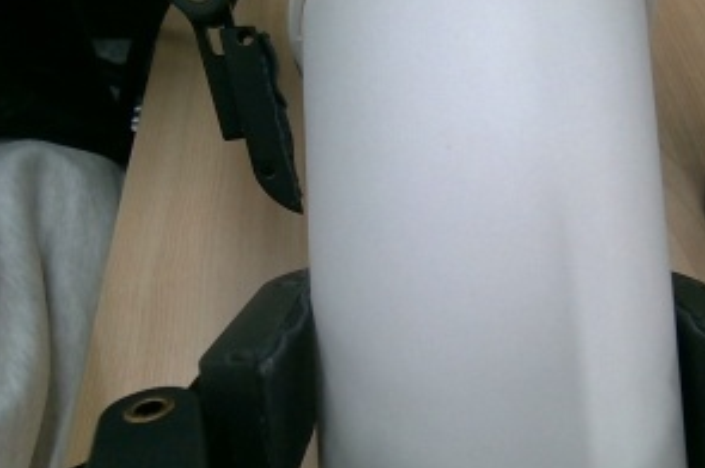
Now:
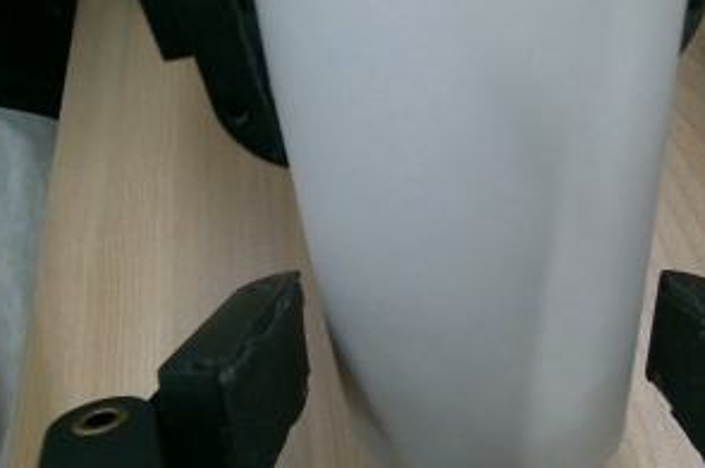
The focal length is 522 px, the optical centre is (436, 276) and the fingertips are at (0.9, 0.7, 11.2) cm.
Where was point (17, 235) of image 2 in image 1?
[74, 250]
